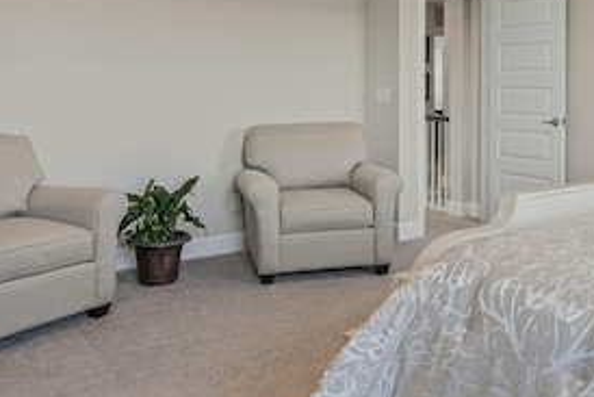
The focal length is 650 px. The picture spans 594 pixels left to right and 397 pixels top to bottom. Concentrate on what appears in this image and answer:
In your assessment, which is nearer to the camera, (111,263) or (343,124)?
(111,263)

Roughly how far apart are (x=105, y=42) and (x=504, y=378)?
362 cm

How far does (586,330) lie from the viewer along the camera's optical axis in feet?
3.53

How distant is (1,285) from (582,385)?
2.65 m

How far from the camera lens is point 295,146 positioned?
4.53m

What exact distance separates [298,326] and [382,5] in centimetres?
273

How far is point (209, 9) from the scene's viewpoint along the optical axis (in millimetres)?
4469

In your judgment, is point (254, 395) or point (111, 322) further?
point (111, 322)

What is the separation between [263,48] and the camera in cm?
470

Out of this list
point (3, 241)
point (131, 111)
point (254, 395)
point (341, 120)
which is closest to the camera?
point (254, 395)

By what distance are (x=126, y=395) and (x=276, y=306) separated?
43.3 inches

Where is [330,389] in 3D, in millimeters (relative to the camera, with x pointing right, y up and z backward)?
(81, -402, -1453)

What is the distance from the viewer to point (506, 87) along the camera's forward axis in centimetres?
520

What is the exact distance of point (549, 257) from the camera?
134 cm

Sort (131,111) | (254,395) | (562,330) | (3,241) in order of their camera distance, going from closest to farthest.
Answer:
1. (562,330)
2. (254,395)
3. (3,241)
4. (131,111)

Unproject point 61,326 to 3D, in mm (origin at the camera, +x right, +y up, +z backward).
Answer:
(-1121, -598, -3438)

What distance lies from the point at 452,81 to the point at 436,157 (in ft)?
5.82

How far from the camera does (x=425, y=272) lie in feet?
4.80

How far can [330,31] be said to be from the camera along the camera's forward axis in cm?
496

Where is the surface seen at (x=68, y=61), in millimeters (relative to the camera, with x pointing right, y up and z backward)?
(-1378, 858, -4098)

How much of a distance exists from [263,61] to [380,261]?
5.57 feet

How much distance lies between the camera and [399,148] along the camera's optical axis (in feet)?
16.2
